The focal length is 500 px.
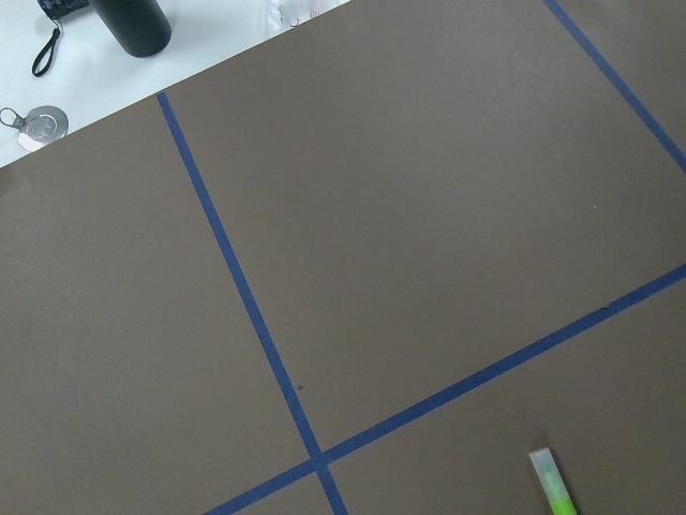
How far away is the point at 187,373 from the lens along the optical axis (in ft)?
1.433

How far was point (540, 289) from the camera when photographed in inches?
16.79

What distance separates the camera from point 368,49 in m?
0.516

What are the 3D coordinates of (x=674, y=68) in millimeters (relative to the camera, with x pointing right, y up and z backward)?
(318, 184, -474)

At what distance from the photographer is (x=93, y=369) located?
17.58 inches

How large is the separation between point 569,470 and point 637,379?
0.300ft

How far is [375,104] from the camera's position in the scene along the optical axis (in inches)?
19.55

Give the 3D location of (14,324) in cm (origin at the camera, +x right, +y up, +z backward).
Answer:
(-31.0, -6.1, -46.7)

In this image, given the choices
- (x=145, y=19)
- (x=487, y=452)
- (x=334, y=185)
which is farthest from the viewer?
(x=145, y=19)

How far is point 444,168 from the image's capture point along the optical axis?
0.468 metres

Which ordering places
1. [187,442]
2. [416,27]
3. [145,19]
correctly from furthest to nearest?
[145,19] > [416,27] > [187,442]

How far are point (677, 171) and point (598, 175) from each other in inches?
2.71

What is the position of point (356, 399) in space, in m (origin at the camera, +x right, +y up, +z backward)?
(0.011, -0.117, -0.416)

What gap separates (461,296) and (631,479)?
0.614 feet

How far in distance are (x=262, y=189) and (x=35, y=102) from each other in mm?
407

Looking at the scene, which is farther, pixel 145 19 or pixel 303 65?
pixel 145 19

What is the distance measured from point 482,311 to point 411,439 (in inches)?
4.80

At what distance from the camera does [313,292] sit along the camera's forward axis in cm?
44.7

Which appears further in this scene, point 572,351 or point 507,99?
point 507,99

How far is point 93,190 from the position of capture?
0.501 m

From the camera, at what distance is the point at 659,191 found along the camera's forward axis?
0.440 m

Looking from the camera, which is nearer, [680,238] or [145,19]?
[680,238]
